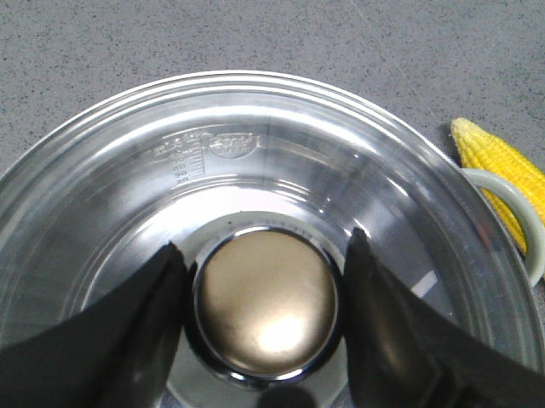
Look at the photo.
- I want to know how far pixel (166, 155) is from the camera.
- around 21.0 cm
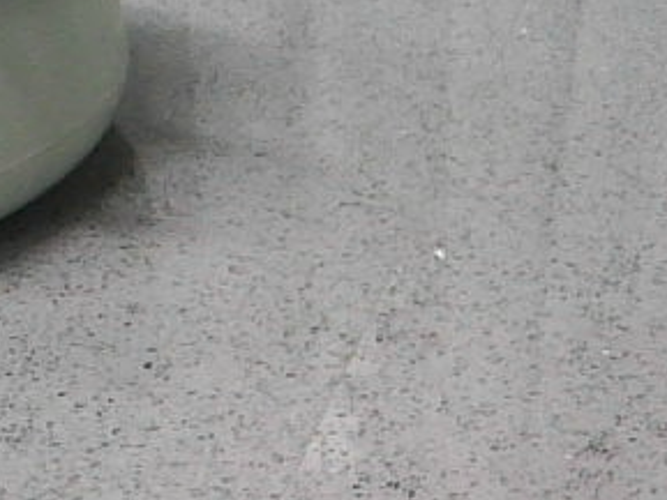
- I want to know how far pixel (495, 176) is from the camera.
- around 46.3 cm
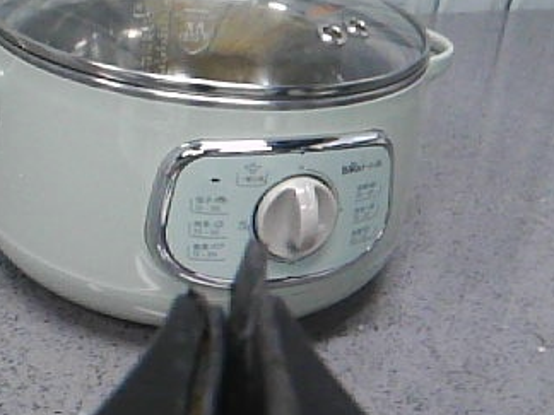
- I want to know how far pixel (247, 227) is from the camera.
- around 37.4 cm
